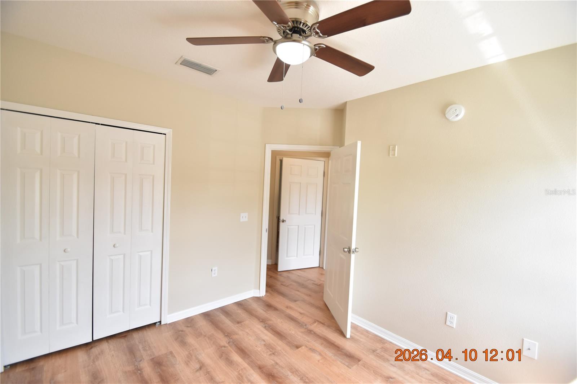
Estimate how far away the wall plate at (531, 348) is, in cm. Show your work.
Edges: (530, 339), (530, 358)
Actual size ≈ 13.5 cm
Size in the image = 358 - 339 = 19 px
Focal length ≈ 240 px
Depth = focal length · actual size / size in the image = 240 · 13.5 / 19 = 170.5 cm
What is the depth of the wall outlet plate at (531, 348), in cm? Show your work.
Edges: (530, 339), (530, 358)
Actual size ≈ 13.5 cm
Size in the image = 358 - 339 = 19 px
Depth = focal length · actual size / size in the image = 240 · 13.5 / 19 = 170.5 cm
